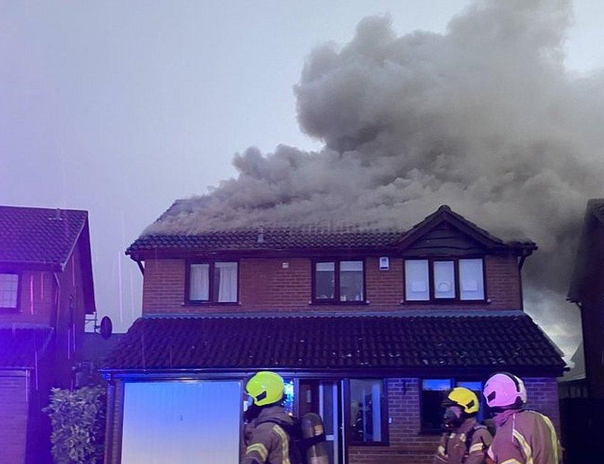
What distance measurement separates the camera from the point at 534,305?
23.3m

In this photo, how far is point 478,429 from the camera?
710cm

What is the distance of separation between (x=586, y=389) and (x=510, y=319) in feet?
21.9

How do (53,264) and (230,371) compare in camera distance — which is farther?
(53,264)

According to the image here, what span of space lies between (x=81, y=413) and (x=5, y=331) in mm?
3934

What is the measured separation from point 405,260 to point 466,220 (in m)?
1.62

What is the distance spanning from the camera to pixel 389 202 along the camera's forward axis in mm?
19520

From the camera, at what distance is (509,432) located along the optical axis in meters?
4.77

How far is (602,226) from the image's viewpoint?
19455mm

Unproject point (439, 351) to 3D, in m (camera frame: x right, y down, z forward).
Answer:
(2.75, 2.39, 15.63)

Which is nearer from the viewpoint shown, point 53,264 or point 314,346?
point 314,346

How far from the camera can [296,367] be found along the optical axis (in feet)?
50.0

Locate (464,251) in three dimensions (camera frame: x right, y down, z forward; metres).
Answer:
(3.62, 0.43, 17.45)

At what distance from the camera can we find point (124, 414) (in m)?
15.8

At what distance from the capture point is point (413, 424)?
1542cm

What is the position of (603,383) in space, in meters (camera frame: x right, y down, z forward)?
(7.64, 3.85, 19.85)

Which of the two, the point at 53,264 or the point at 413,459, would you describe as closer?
the point at 413,459

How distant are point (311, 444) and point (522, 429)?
1.50 m

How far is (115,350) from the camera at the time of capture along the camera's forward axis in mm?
16121

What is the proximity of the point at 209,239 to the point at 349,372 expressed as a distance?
479cm

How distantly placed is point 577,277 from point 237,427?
10746 mm
